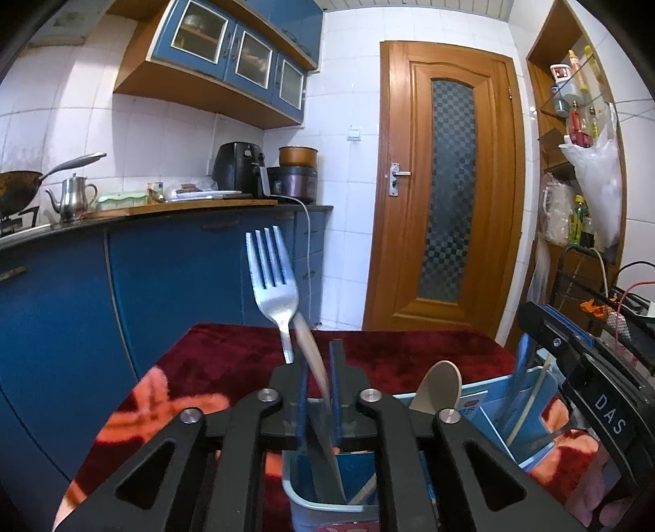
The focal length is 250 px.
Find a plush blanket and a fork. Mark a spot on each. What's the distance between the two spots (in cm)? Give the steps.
Plush blanket: at (217, 364), depth ≈ 30.3 cm
Fork: at (276, 292), depth ≈ 13.9 cm
Difference across the image ≈ 15.6 cm
Depth difference = 30.3 - 13.9 = 16.4 cm
Straight-line distance = √(difference across the image² + depth difference²) = √(15.6² + 16.4²) = 22.6 cm
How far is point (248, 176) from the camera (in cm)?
102.1
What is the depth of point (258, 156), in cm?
104.7
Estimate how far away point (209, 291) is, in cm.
72.2
